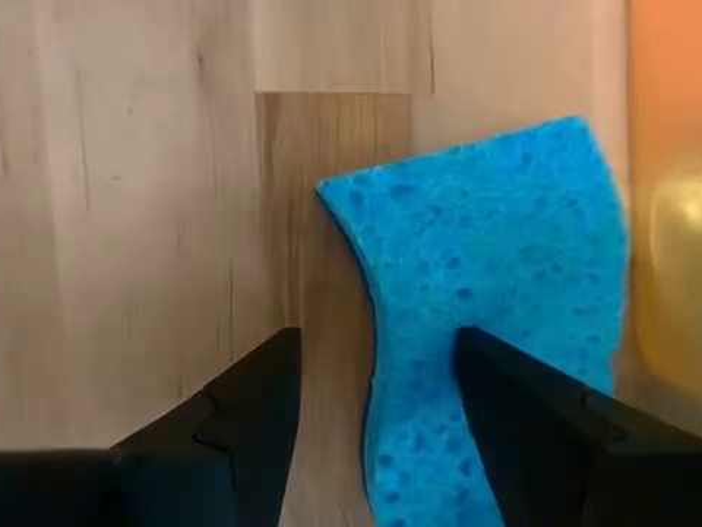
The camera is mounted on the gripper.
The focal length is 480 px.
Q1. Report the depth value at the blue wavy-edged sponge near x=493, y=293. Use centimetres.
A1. 10.6cm.

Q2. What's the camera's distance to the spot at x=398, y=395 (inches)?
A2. 4.1in.

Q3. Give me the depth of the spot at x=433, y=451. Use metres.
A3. 0.108m.

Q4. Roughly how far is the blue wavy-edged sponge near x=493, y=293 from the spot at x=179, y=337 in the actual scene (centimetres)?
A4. 7.1cm.

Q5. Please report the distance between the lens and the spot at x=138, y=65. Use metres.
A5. 0.100m.

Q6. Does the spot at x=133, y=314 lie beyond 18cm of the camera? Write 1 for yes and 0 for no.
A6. 0

